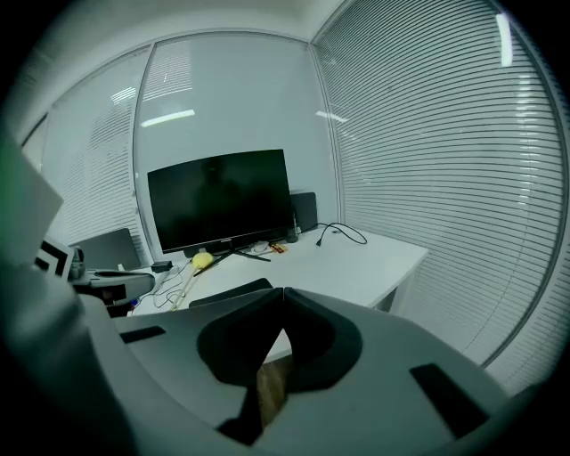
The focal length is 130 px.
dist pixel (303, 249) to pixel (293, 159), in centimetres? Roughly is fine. About 53 centimeters.
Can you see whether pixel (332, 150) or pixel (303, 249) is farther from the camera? Pixel (332, 150).
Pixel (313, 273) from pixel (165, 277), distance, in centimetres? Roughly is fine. About 62 centimeters.
